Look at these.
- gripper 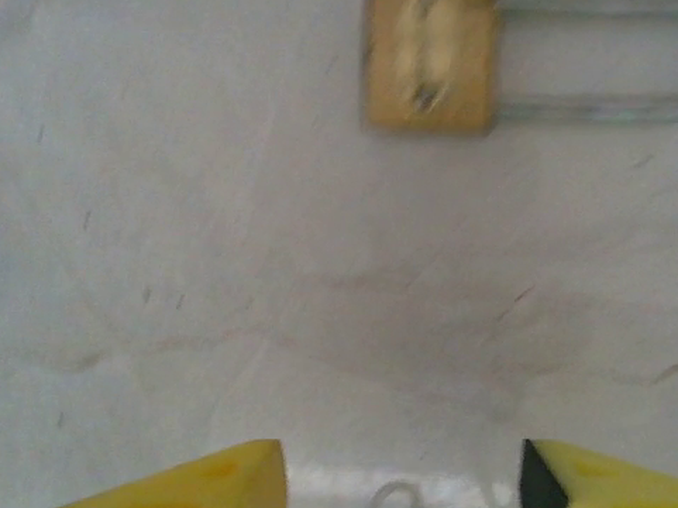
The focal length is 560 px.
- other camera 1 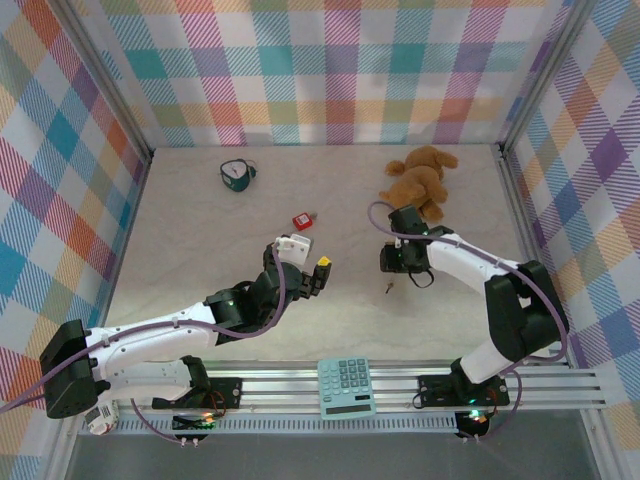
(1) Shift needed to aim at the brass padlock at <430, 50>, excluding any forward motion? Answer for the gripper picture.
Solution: Right 0.5 cm, then up 6.2 cm
